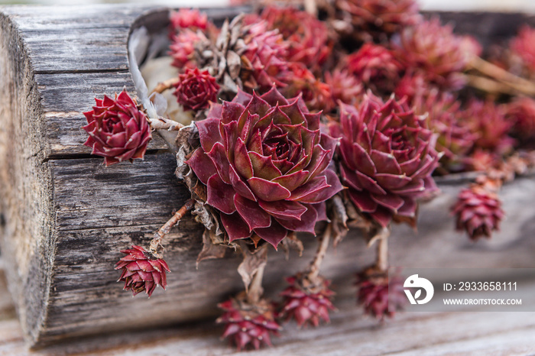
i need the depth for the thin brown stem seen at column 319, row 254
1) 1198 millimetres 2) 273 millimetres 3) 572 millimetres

2)

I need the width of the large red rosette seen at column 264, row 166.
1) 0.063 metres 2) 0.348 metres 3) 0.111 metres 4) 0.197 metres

1)

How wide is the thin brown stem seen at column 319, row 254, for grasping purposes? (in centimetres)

0.5 centimetres

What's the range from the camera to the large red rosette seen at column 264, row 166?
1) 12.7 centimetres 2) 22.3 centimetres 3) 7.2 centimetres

2)

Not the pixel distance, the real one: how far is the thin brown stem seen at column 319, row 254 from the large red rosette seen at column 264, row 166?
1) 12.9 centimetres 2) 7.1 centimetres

2)

